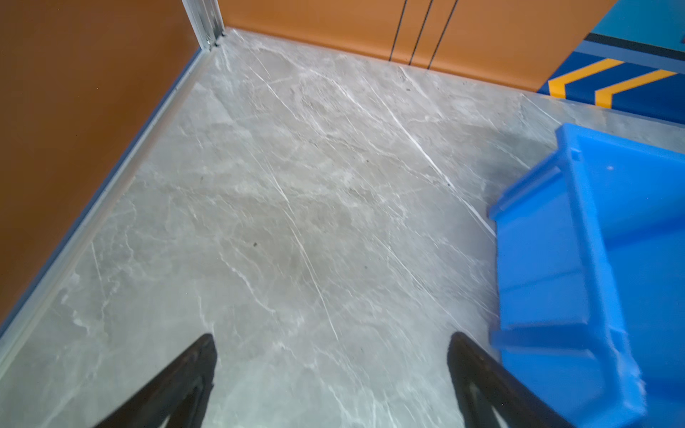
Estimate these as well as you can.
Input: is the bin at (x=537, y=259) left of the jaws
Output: No
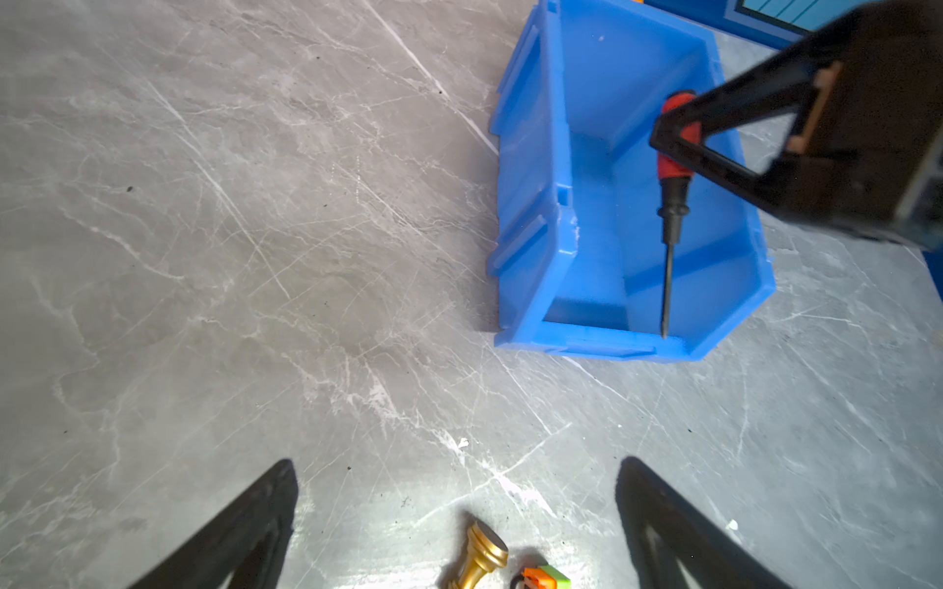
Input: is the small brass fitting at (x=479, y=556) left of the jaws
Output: No
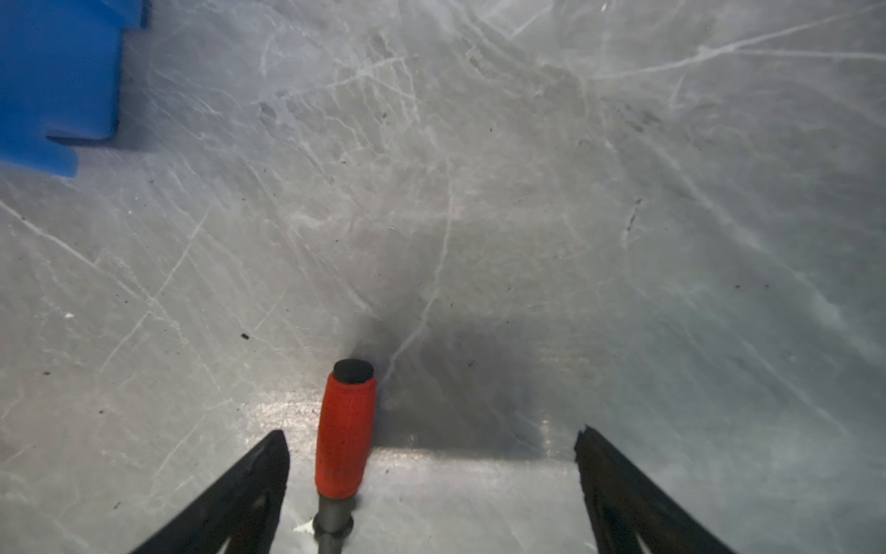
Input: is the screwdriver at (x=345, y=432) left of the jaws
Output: Yes
